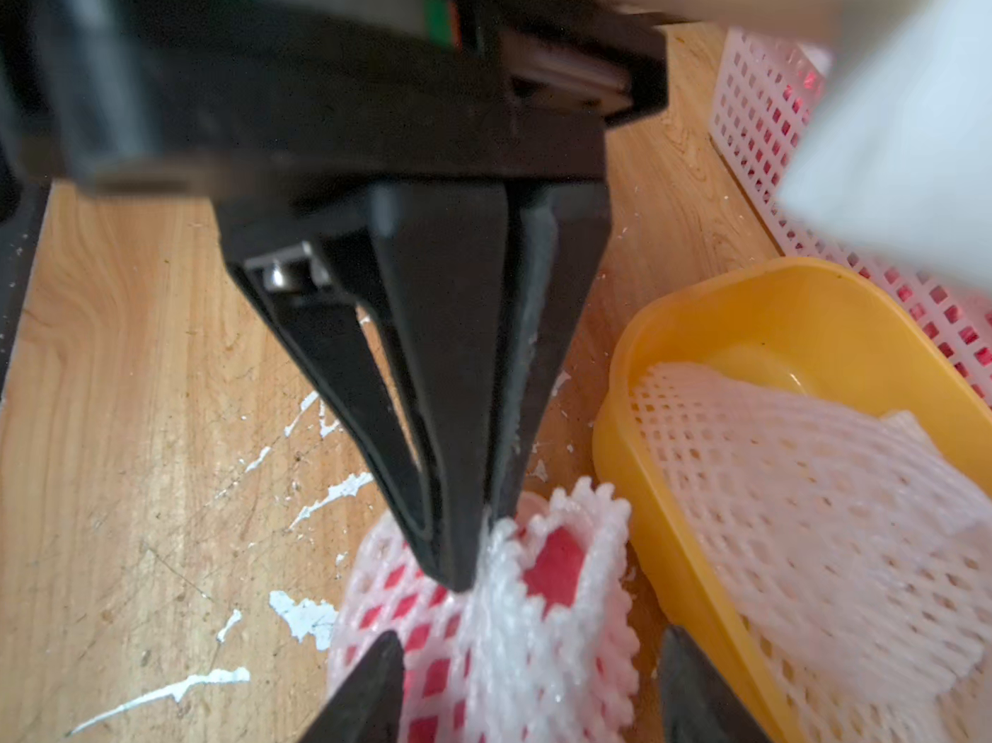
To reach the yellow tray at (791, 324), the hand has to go right.
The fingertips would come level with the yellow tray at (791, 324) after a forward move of 179 millimeters.
